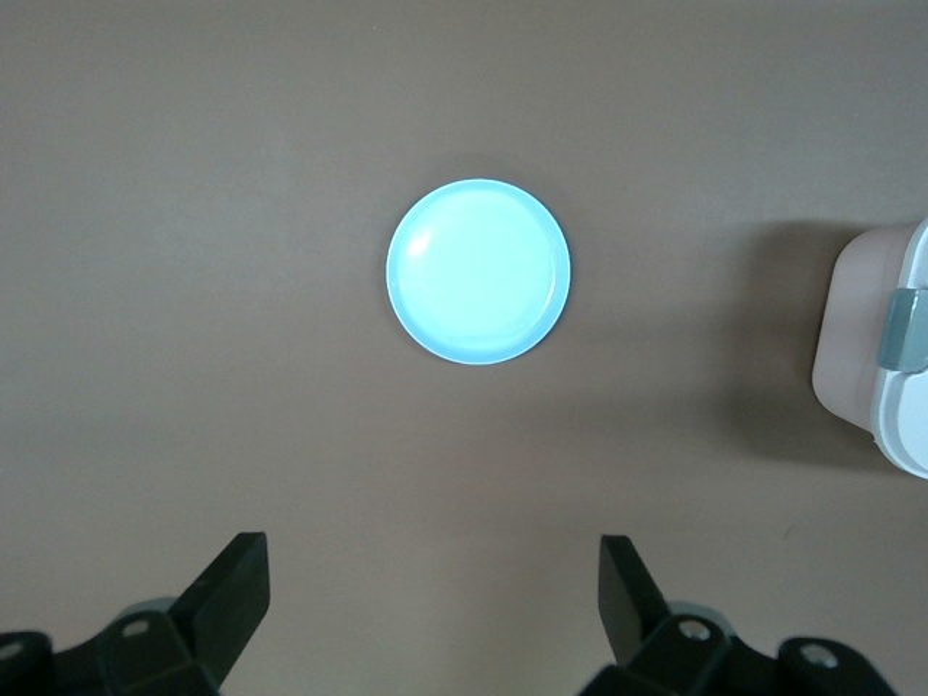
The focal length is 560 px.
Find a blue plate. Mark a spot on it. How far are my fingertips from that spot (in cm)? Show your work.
Where the fingertips would meet: pixel (433, 566), depth: about 16.4 cm
Blue plate: pixel (479, 260), depth: about 57.8 cm
Ahead = object depth - fingertip depth = 57.8 - 16.4 = 41.4 cm
Right of the fingertips: about 2.1 cm
Down from the fingertips: about -15.9 cm
Total distance = sqrt(ahead^2 + right^2 + down^2) = sqrt(41.4^2 + 2.1^2 + (-15.9)^2) = 44.4 cm
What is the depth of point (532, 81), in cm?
55.7
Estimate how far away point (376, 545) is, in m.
0.631
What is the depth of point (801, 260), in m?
0.578
